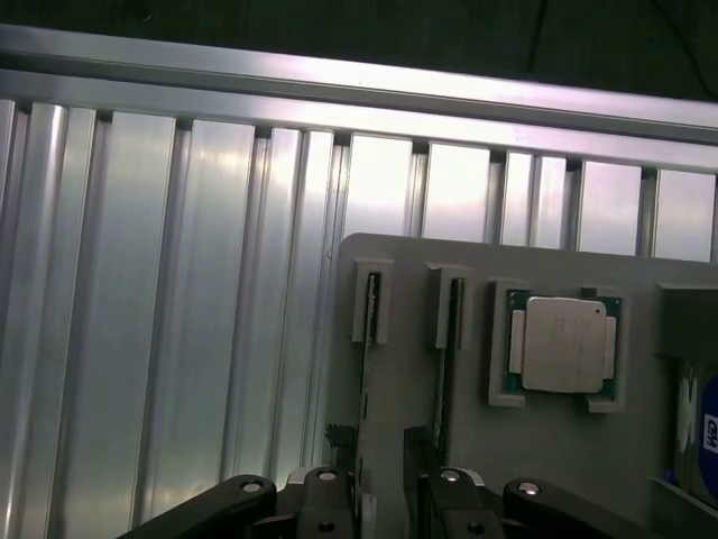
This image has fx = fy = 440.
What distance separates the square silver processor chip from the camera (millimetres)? 200 millimetres
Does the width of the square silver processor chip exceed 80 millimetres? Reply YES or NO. NO
